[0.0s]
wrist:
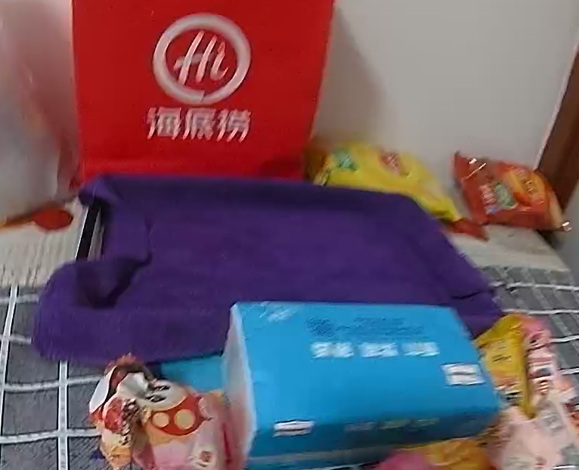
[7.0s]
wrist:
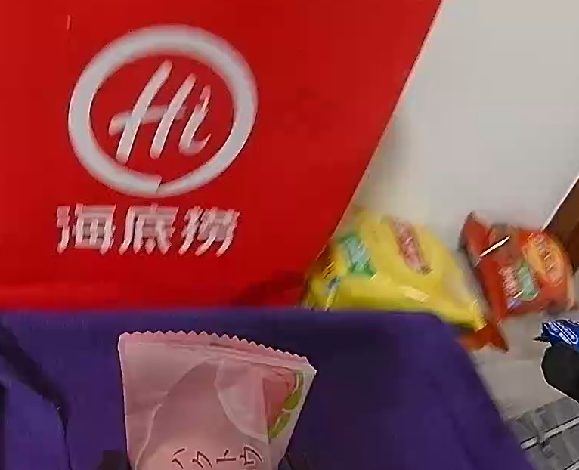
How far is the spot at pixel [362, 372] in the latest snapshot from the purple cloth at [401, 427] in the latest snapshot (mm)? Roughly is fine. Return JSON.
{"value_mm": 48}
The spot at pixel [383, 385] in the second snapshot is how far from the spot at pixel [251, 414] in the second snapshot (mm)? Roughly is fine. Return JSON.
{"value_mm": 228}
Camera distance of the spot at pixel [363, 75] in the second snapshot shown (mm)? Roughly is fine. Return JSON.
{"value_mm": 215}
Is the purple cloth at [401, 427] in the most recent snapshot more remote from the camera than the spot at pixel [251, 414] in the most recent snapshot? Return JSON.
{"value": true}
